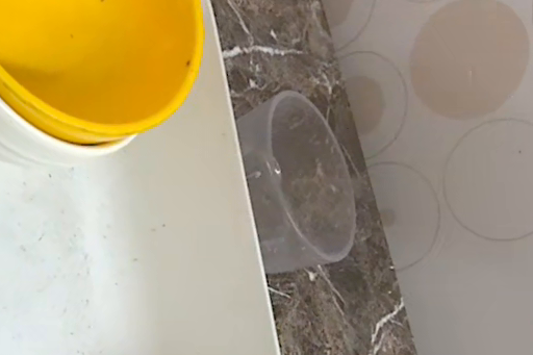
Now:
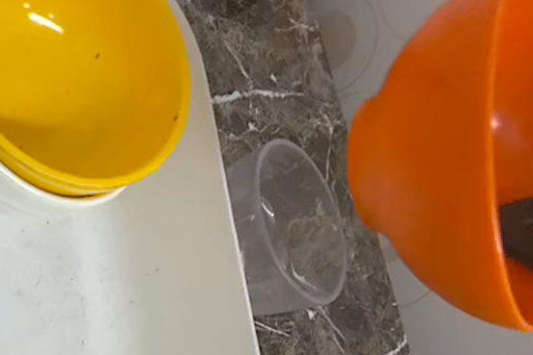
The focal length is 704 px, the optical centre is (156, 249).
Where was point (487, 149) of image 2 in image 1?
moved
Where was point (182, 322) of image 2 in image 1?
[190, 279]
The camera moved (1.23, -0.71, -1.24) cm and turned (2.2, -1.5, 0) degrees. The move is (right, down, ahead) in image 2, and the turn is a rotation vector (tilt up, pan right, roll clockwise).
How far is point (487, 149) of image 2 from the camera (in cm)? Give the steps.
In image 1: it moved, so can't triangulate
Depth ≈ 19.6 cm
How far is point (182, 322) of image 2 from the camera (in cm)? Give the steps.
In image 1: (190, 279)
Lens distortion: small
With the camera's turn undone = (190, 279) rotated by (-2.2, 1.5, 0) degrees = (209, 306)
Parallax in x = 209 - 182 = 27 px
Pixels from centre = 209 - 156 = 53 px
Depth = (focal length × move right - pixels from centre × move ahead) / parallax = (704 × 1.23 - 53 × (-1.24)) / 27 = (865.92 - (-65.72)) / 27 = 931.64 / 27 = 34.5 cm
